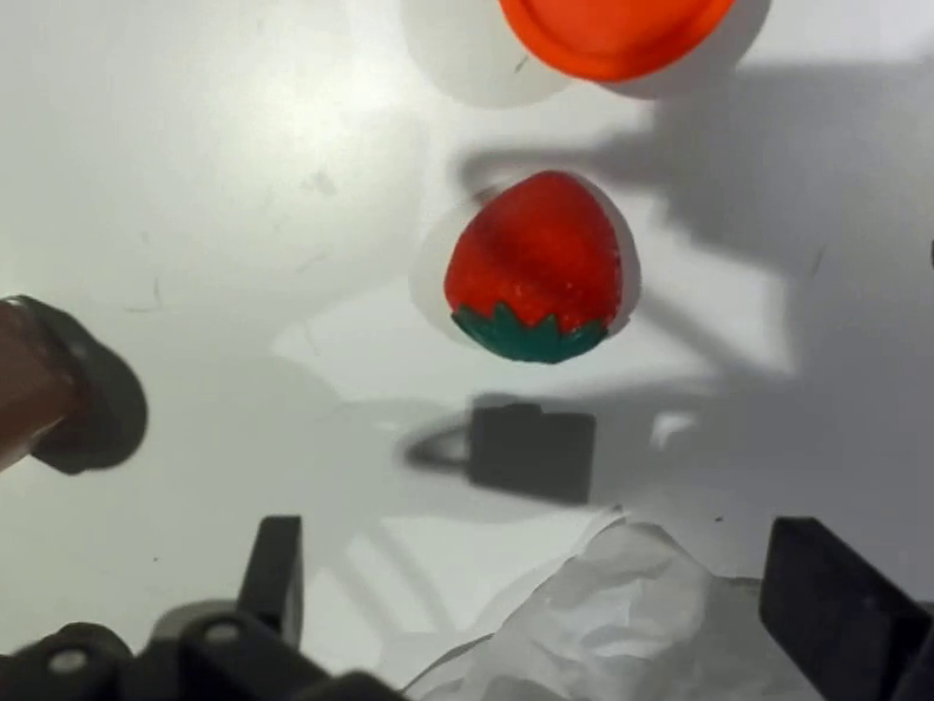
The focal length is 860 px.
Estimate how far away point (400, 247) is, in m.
0.255
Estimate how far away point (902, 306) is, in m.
0.235
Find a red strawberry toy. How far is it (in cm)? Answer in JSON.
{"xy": [535, 267], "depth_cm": 21.1}
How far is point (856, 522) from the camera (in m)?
0.256
